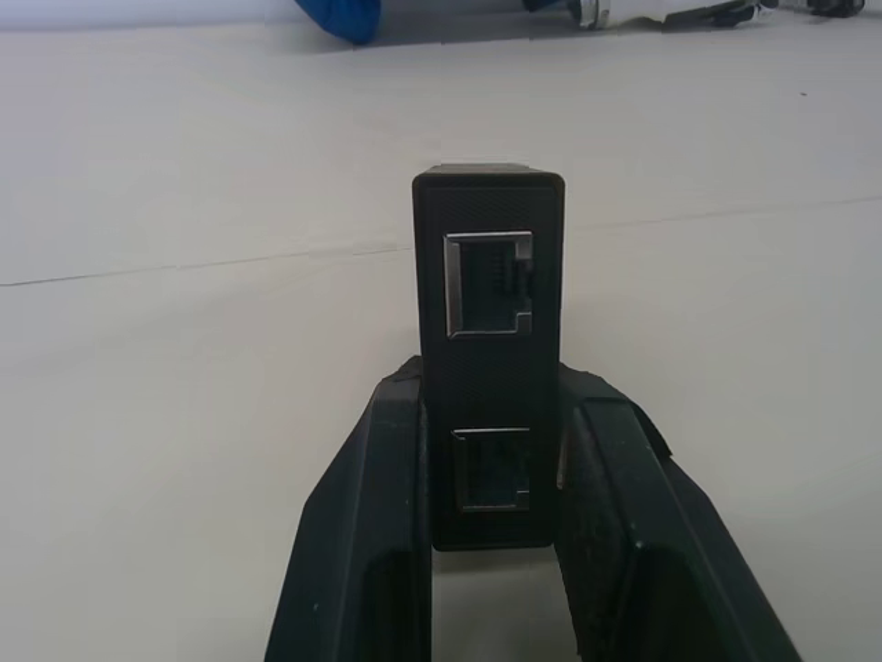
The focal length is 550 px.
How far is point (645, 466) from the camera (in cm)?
6.4
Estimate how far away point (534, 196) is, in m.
0.076
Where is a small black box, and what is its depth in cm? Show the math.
Position in the image: (488, 359)
Opposite edges: (422, 357), (558, 357)
Size in the image = 558 - 422 = 136 px
True size ≈ 2.0 cm
Depth = focal length · true size / size in the image = 550 · 2.0 / 136 = 8.1 cm
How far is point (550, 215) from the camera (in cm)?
7.7
